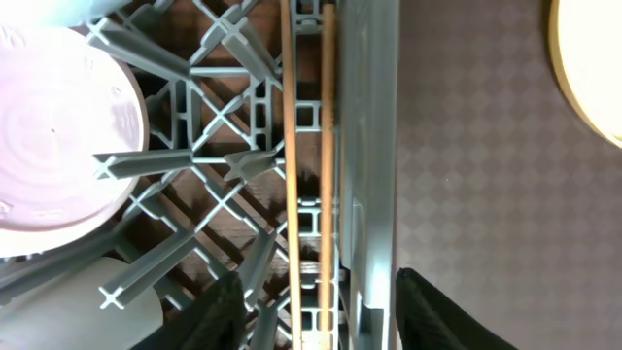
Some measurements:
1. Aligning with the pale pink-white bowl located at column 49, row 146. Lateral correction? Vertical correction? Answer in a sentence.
Shift it 4.0 inches to the left and 1.2 inches up.
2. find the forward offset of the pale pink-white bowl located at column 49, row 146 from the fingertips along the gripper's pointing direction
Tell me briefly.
Roughly 1.7 inches ahead of the tips.
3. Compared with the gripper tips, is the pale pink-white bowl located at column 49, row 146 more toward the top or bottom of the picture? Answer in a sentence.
The pale pink-white bowl located at column 49, row 146 is nearer the top of the picture than the gripper tips.
